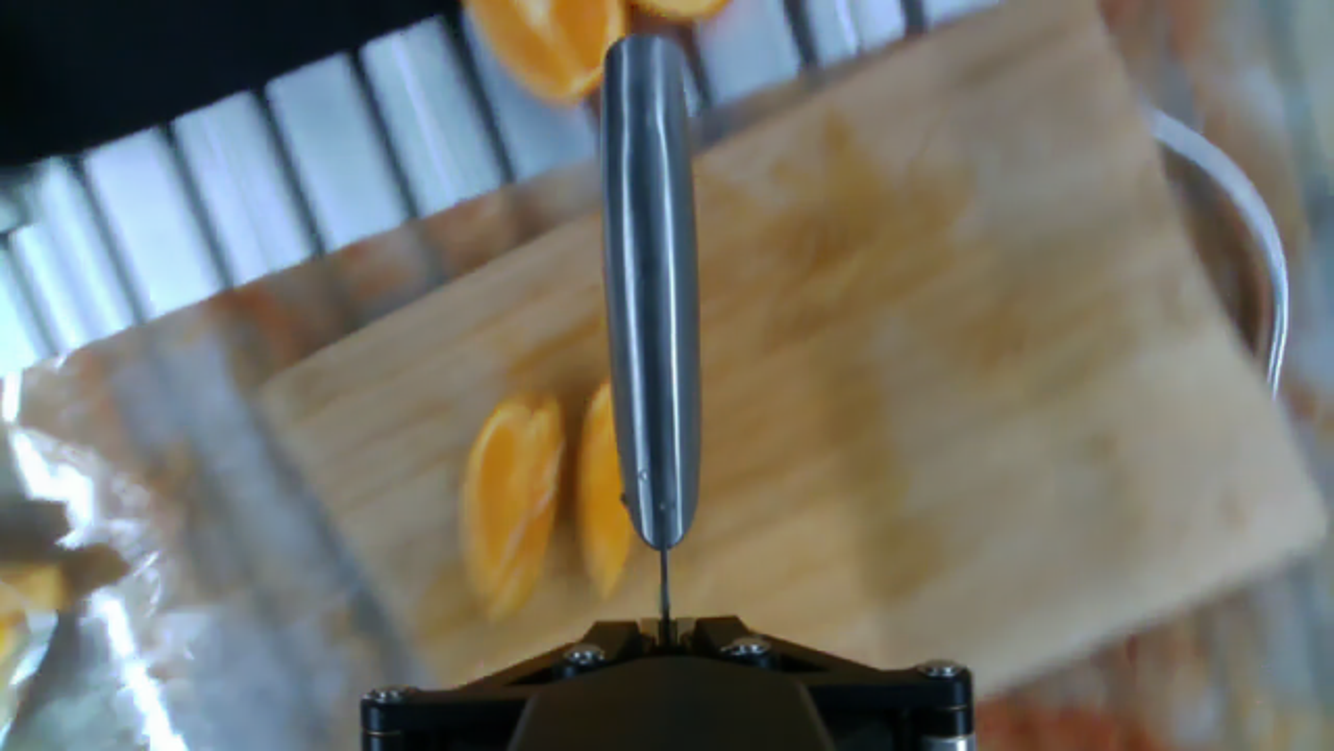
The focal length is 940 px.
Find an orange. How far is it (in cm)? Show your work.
Pixel: (511, 478)
Edge pixels: (494, 618), (522, 397)
Apparent size = √((522 - 494)² + (618 - 397)²) = 223 px
Real size ≈ 8.1 cm
Depth = focal length × real size / apparent size = 940 × 8.1 / 223 = 34.1 cm
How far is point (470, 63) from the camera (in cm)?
35.2
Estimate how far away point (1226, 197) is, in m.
0.344
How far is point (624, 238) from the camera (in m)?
0.158
